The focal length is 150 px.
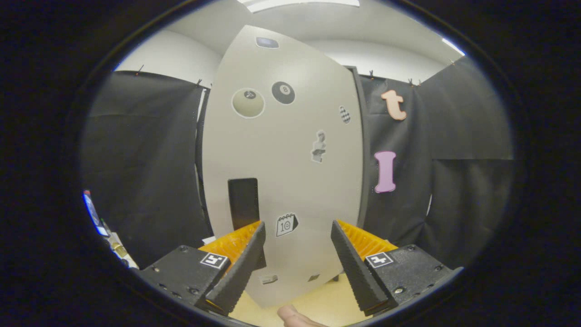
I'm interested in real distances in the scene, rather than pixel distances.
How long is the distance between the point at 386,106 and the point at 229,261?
1.16m

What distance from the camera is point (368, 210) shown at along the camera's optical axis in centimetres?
88.5

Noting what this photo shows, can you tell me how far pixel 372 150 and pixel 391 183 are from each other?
11.62 inches

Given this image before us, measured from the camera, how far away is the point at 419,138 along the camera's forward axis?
77.0 centimetres

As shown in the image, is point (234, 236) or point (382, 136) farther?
point (382, 136)

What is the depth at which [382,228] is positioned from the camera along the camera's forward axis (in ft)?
2.87

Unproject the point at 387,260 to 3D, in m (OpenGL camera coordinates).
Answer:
(0.058, -0.065, -0.062)

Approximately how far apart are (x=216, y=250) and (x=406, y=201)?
1.15m

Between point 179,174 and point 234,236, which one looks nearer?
point 234,236

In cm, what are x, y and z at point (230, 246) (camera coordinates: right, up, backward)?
(-5.2, -7.1, -9.6)

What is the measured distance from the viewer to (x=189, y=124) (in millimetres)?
874

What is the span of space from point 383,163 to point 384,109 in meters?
0.44

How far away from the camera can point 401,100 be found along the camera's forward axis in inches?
30.65

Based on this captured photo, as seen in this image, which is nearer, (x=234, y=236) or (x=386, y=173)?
(x=234, y=236)

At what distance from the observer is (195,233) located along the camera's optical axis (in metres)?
0.85

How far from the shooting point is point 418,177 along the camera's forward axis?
2.594 feet

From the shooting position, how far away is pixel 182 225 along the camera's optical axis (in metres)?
0.76
